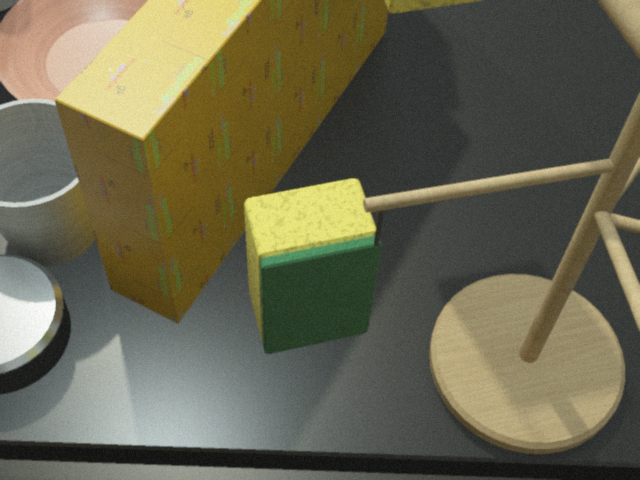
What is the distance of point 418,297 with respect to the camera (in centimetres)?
62.4

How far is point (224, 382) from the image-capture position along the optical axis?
58.5 centimetres

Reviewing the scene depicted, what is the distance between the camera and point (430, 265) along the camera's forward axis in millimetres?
639

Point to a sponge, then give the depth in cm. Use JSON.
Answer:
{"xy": [311, 264], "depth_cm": 43.0}

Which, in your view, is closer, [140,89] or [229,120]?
[140,89]

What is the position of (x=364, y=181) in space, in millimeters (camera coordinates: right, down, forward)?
(32, -42, 677)

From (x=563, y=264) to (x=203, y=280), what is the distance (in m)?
0.238

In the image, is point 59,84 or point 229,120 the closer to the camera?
point 229,120

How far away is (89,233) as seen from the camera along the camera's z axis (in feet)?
2.048

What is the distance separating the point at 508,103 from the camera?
72.4cm

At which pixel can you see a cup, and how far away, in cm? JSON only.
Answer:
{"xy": [36, 177], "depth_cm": 64.0}

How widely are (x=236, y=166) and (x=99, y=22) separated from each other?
0.248 metres

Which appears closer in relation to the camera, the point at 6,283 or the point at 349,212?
the point at 349,212

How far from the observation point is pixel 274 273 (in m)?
0.428

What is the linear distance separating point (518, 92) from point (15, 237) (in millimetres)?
392

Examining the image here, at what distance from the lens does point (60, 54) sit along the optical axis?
0.731 metres

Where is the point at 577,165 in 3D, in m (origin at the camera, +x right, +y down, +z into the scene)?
(0.116, -0.034, 0.421)

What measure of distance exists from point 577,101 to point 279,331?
1.211 feet

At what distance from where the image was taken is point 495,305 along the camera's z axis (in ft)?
1.991
